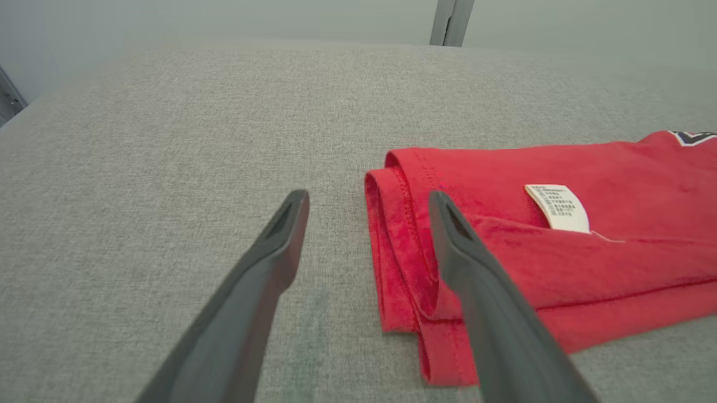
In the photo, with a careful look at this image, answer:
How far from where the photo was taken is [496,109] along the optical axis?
25.3cm

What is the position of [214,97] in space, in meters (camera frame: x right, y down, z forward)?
(-0.122, -0.089, 0.250)

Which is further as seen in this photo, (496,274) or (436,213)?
(436,213)

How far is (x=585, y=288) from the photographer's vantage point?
14.0 cm

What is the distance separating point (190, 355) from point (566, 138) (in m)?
0.27

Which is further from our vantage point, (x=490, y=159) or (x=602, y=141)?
(x=602, y=141)

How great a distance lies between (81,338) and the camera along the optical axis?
0.423 feet

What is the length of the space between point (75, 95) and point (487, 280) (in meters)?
0.36

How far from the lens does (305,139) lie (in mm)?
215

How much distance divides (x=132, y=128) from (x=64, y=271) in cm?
11.9

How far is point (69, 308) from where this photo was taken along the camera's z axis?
0.446ft

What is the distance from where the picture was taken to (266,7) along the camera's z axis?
57.1 cm

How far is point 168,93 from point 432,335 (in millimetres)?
279

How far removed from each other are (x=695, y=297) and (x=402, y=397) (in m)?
0.17

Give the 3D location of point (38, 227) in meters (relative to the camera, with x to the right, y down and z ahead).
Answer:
(-0.180, 0.015, 0.162)

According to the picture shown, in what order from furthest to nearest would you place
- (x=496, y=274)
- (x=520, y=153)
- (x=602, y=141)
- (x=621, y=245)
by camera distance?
(x=602, y=141)
(x=520, y=153)
(x=621, y=245)
(x=496, y=274)

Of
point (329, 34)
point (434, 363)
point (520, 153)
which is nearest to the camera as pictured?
point (434, 363)

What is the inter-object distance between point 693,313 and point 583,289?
0.227ft

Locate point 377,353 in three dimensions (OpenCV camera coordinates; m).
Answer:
(0.009, 0.066, 0.134)

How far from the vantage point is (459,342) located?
0.429 ft

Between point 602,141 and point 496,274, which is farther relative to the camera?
point 602,141

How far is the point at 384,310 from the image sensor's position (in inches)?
5.49

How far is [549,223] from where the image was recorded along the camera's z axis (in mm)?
158
